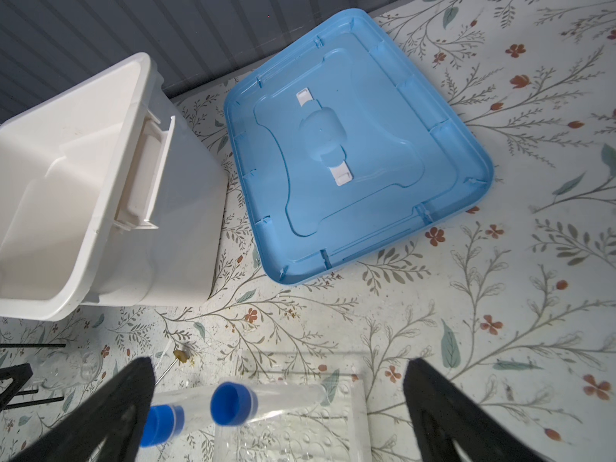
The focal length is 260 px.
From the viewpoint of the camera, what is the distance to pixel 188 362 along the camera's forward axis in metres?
0.30

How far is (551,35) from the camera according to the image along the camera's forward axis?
29.1 centimetres

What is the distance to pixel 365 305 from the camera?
0.26 metres

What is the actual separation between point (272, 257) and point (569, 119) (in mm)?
307

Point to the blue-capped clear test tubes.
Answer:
(232, 401)

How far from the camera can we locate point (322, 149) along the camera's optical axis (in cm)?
32.9

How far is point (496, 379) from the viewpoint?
21.8 centimetres

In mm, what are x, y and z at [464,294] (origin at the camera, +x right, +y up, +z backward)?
(132, -51, -242)

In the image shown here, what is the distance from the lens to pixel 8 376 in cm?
23.6

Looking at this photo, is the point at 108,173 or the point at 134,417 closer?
the point at 134,417

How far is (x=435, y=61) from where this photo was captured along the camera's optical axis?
0.33 meters

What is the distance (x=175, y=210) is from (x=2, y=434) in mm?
481

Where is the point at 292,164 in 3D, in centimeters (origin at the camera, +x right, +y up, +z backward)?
(-2.3, 8.2, -33.9)

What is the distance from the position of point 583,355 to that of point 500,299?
5.3 cm

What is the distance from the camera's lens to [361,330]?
0.843 feet

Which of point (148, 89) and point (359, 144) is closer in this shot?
point (148, 89)

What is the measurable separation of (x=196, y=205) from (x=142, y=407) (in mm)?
234

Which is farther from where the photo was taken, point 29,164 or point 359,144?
point 29,164
